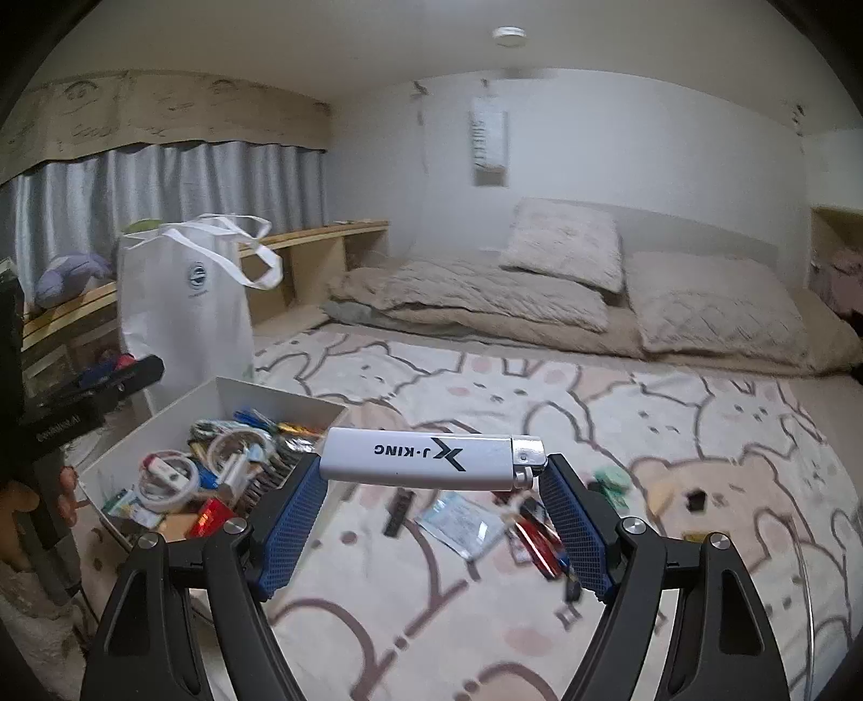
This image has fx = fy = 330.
Is the white lighter at pixel <426, 458>'s width under 3 cm?
a. Yes b. No
=> a
What distance is there between the wooden shelf at pixel <323, 236> and the white lighter at pixel <426, 458>?
a. 103 cm b. 58 cm
=> a
From the camera, how far is the wooden shelf at pixel <323, 236>?
a. 204 cm b. 96 cm c. 45 cm
=> b
Looking at this photo, is the white lighter at pixel <426, 458> or the white box at pixel <226, 389> farther from where the picture was taken?
a. the white box b. the white lighter
=> a
